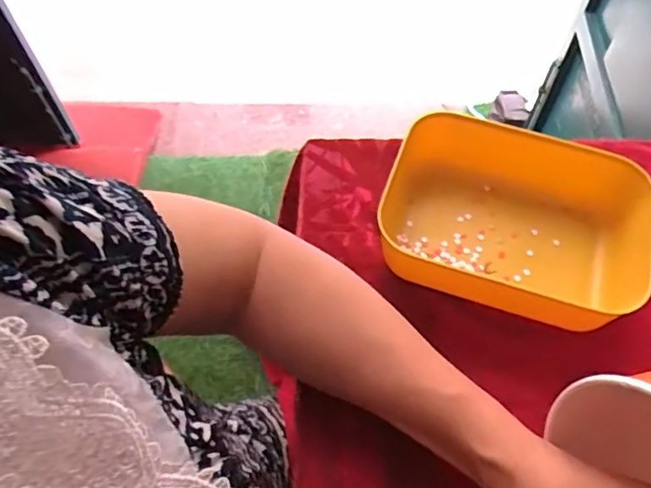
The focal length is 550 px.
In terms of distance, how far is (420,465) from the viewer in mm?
343

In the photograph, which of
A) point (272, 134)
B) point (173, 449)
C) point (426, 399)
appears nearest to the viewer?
point (173, 449)

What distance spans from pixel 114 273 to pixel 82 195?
0.042 meters

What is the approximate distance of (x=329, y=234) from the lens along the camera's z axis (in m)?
0.442

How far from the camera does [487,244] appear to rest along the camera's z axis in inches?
17.16

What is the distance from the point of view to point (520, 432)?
296 mm

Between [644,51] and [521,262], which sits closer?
[521,262]

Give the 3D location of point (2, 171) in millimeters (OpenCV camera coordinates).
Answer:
(-135, -31, 238)

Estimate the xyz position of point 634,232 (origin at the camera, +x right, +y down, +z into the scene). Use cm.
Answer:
(22.8, -0.8, 39.1)

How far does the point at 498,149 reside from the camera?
434 millimetres

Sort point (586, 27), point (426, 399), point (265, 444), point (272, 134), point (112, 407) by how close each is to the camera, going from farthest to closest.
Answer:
point (272, 134) → point (586, 27) → point (265, 444) → point (426, 399) → point (112, 407)

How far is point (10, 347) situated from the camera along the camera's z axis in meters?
0.198

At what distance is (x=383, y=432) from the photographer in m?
0.353

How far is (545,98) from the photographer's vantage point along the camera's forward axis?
140.8 centimetres

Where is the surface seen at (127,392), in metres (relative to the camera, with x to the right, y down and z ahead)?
(-0.087, 0.065, 0.246)

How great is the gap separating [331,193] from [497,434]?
0.240 meters

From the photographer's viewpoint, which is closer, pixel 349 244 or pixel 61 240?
pixel 61 240

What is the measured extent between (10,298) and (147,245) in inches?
3.13

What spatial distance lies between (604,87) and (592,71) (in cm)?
4.9

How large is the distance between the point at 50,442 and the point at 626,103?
48.65 inches

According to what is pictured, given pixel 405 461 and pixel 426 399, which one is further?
pixel 405 461

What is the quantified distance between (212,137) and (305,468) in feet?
4.586

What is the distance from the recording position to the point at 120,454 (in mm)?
229
